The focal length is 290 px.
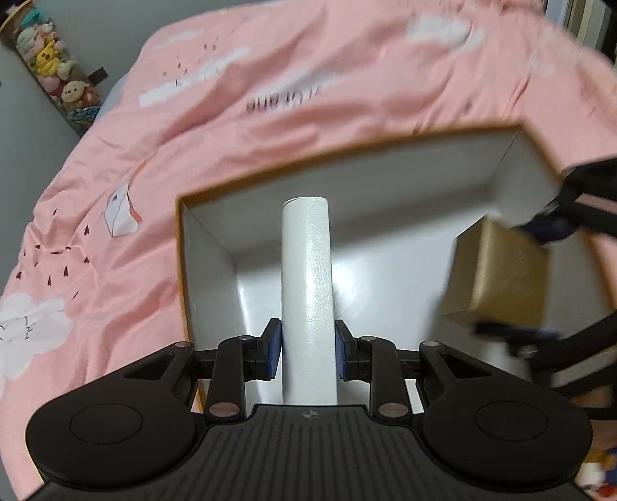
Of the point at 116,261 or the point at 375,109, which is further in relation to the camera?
the point at 375,109

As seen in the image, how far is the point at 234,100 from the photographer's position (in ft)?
1.151

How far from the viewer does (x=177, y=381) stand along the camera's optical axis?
2.80 inches

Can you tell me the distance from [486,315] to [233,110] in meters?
0.373

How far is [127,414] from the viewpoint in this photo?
51mm

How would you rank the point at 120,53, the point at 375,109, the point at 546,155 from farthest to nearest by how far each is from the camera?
the point at 120,53 > the point at 375,109 > the point at 546,155

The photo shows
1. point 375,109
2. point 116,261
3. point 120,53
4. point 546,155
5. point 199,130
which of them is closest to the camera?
point 546,155

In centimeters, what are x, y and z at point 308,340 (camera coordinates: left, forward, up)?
(0.0, 12.3, -3.5)

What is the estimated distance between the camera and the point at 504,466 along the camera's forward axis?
0.116ft

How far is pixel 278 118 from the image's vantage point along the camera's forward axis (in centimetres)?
30.2

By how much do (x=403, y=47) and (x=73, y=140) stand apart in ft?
5.974

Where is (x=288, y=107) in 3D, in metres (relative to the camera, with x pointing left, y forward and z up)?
(0.023, 0.306, 0.179)

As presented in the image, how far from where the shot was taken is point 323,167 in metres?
0.179

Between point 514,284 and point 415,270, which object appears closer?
point 514,284

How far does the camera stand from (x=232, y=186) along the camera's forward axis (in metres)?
0.175

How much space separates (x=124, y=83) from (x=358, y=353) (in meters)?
0.710

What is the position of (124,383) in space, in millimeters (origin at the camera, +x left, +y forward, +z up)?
(50, 62, -33)

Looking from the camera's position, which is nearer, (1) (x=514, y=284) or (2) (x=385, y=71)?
(1) (x=514, y=284)

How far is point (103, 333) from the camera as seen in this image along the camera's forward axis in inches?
8.00

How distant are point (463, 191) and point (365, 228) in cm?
10.2

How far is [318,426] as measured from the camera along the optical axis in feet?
0.188

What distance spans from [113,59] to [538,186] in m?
1.962

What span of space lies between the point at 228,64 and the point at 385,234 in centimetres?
32.3
